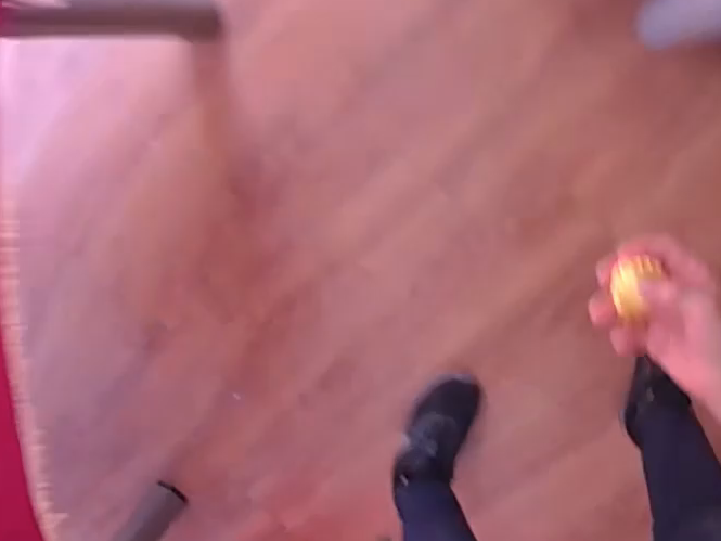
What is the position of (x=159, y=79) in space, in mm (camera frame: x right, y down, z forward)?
(-314, -275, 951)

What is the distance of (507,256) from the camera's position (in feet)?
3.008

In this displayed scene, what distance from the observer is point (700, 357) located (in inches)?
16.49

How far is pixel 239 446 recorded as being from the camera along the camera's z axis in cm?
116.1

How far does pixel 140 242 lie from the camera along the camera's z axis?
1.048 metres

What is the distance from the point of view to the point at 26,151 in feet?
3.412

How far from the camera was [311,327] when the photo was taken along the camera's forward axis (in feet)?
3.372

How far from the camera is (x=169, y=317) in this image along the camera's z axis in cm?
108.9

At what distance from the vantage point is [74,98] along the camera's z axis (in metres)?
0.990

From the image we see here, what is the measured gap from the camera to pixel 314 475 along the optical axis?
1.155m
